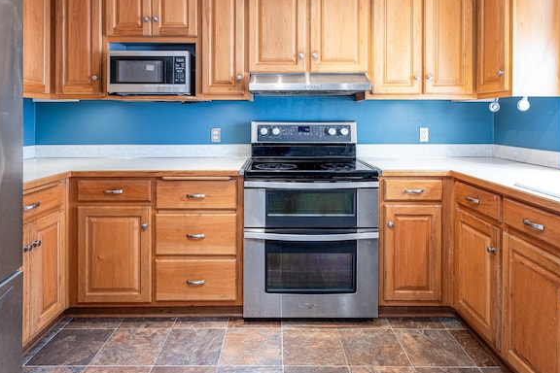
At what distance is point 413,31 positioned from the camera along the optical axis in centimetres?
282

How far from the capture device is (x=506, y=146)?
301cm

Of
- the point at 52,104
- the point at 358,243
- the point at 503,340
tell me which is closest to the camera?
the point at 503,340

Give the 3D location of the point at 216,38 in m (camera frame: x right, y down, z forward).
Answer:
(-0.40, -0.93, 2.79)

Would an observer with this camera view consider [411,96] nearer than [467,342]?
No

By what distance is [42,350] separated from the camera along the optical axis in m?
2.20

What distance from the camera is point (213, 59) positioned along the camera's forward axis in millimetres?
2806

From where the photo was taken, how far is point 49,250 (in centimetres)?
225

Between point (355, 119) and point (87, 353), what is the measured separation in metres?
2.19

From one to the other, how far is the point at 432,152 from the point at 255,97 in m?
1.31

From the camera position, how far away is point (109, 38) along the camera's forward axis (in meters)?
2.79

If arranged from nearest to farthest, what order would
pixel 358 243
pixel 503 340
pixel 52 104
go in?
pixel 503 340
pixel 358 243
pixel 52 104

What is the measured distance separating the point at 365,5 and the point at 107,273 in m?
2.24

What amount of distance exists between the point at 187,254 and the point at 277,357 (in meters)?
0.77

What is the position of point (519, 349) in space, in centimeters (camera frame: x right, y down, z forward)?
(98, 67, 184)

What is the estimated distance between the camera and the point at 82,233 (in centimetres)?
247

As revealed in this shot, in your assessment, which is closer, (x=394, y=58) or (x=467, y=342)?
(x=467, y=342)

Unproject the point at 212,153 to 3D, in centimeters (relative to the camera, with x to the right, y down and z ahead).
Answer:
(-48, -23, 315)

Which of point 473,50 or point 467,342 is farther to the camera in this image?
point 473,50

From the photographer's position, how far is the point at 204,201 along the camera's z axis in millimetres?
2492

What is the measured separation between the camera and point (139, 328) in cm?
246

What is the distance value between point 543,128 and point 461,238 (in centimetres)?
84

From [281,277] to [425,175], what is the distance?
993 millimetres
